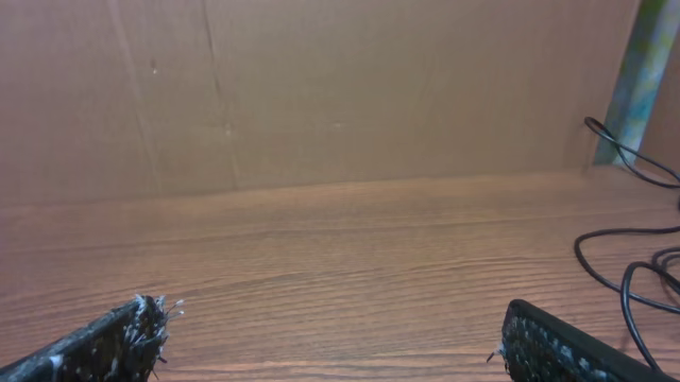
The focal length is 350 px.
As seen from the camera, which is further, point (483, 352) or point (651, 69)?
point (651, 69)

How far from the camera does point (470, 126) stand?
60.8 cm

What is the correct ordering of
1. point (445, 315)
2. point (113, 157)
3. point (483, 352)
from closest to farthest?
point (483, 352) → point (445, 315) → point (113, 157)

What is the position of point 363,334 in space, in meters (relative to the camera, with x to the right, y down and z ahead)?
(0.025, 0.136, 0.321)

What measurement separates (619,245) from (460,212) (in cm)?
19.1

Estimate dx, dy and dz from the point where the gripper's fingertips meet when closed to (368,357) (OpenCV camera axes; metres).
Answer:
(0.027, 0.111, 0.204)

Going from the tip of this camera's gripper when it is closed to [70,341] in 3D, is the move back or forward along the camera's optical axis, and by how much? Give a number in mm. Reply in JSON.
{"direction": "back", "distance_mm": 28}

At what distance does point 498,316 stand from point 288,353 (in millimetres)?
202

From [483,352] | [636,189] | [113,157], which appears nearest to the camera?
[483,352]

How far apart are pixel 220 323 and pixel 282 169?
1.094 ft

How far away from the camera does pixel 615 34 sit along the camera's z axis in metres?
0.550

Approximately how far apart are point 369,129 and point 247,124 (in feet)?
0.697

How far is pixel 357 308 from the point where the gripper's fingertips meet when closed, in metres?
0.273

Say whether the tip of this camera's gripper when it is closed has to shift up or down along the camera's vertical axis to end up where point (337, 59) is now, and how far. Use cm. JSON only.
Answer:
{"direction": "up", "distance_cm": 24.5}

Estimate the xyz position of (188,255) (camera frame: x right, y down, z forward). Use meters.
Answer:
(-0.198, 0.088, 0.459)

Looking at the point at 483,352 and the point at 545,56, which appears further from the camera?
the point at 545,56

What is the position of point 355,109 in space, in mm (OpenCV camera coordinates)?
(32, -136, 590)

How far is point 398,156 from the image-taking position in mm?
626

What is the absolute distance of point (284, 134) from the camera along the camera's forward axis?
605 mm

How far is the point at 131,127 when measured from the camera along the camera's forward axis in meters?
0.593

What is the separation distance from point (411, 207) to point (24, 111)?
0.665m

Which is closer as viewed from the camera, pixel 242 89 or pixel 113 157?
pixel 242 89

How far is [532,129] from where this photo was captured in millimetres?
612

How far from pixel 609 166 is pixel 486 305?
492 millimetres

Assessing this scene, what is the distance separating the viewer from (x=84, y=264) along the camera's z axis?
1.491 feet

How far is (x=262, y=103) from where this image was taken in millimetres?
582

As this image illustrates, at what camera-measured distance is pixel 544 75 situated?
0.574 meters
